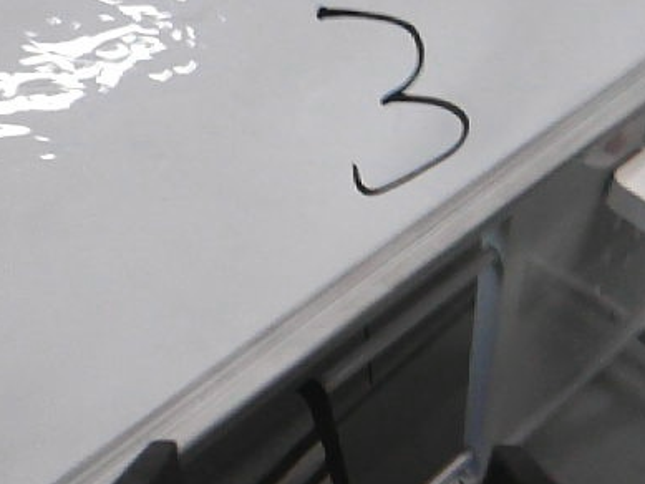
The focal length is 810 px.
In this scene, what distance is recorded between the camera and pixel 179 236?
0.949 feet

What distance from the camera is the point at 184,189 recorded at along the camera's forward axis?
0.289 meters

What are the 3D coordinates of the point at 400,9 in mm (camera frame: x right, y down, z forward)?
(31, -91, 324)

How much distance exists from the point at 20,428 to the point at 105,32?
132 millimetres

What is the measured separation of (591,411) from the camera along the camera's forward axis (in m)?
1.190

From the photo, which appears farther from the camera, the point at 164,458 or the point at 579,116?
the point at 579,116

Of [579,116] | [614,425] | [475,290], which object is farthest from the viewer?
[614,425]

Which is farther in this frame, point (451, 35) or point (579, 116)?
point (579, 116)

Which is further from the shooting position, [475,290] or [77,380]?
[475,290]

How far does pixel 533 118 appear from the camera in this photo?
363 millimetres

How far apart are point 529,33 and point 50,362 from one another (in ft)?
0.779

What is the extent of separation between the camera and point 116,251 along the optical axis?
0.279 meters

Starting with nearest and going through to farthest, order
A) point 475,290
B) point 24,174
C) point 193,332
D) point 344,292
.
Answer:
point 24,174 < point 193,332 < point 344,292 < point 475,290

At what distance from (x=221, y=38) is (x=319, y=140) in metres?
0.052

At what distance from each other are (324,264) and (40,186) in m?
0.108

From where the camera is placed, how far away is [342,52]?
0.314 m

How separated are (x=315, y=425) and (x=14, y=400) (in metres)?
0.194

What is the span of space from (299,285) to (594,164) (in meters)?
0.265

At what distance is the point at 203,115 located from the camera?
0.290 metres

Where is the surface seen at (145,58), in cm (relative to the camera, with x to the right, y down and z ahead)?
(-6.0, -6.1, 27.9)

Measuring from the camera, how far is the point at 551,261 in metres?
0.543

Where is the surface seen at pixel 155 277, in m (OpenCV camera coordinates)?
(-0.058, 0.013, 0.286)

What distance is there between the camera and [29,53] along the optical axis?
26.2 centimetres
